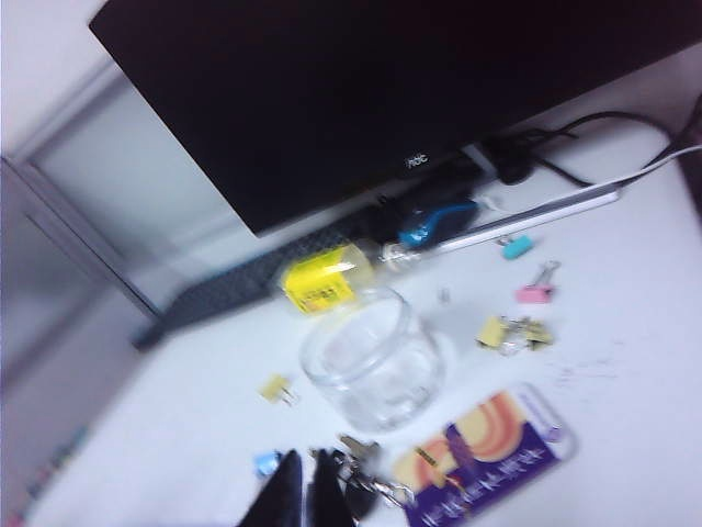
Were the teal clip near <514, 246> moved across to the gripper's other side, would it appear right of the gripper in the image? no
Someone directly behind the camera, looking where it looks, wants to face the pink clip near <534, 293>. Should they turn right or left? right
